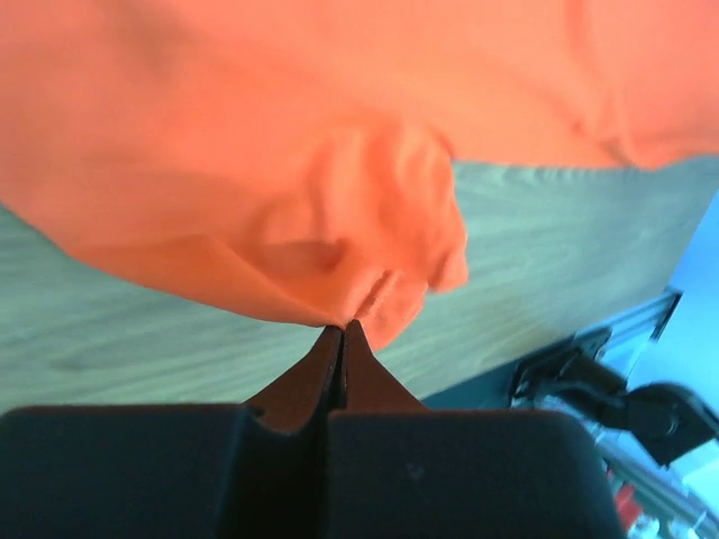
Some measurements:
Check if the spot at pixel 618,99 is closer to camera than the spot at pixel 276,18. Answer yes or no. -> No.
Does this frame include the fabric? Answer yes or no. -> Yes.
